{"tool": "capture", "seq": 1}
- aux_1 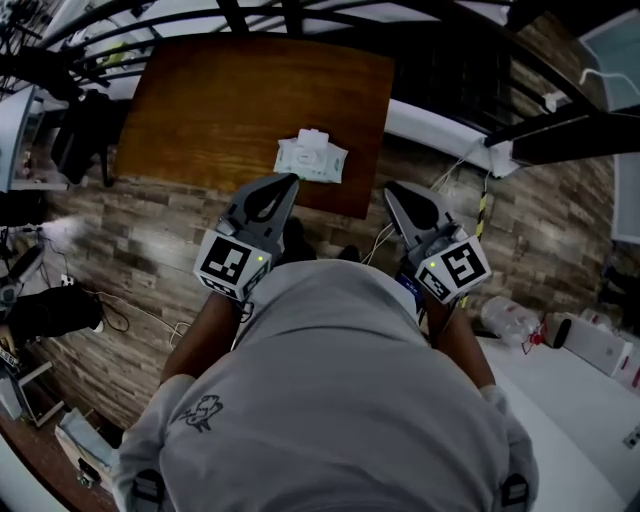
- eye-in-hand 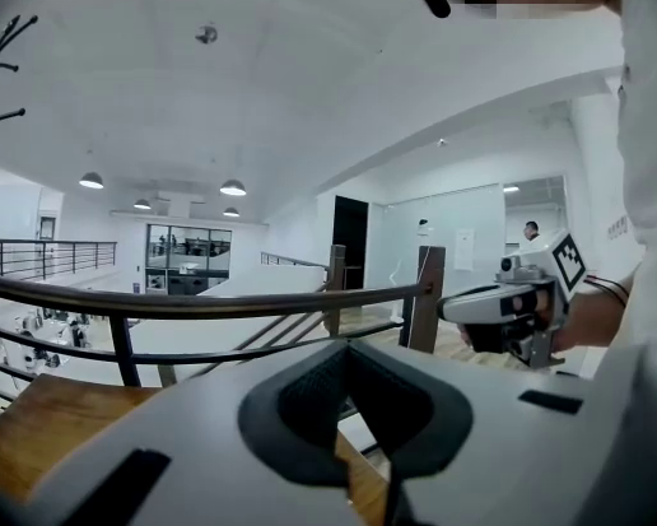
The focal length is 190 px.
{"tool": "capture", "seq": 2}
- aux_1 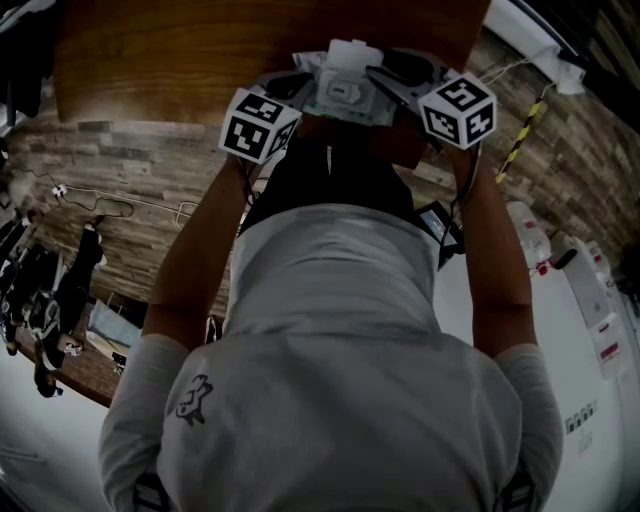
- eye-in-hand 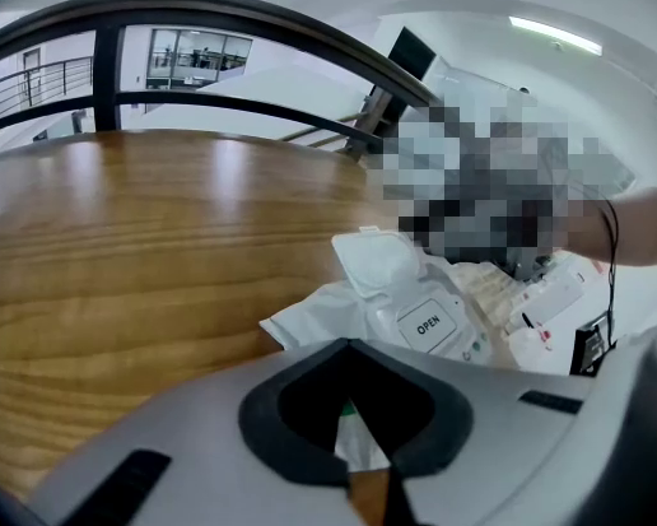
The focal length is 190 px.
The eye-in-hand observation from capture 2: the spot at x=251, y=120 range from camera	1.4m
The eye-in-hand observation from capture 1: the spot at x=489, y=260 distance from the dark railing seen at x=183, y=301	3.4m
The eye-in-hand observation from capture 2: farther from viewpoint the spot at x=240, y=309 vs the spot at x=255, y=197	the spot at x=255, y=197
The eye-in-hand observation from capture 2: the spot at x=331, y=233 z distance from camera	0.2m
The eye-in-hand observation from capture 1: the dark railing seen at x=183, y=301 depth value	0.6m
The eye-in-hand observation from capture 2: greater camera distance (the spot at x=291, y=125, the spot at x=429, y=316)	the spot at x=291, y=125
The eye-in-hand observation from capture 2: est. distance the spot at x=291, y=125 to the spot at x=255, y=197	1.9m
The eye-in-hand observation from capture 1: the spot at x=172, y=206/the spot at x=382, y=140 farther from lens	the spot at x=172, y=206
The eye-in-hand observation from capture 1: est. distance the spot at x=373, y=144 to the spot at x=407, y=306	1.6m
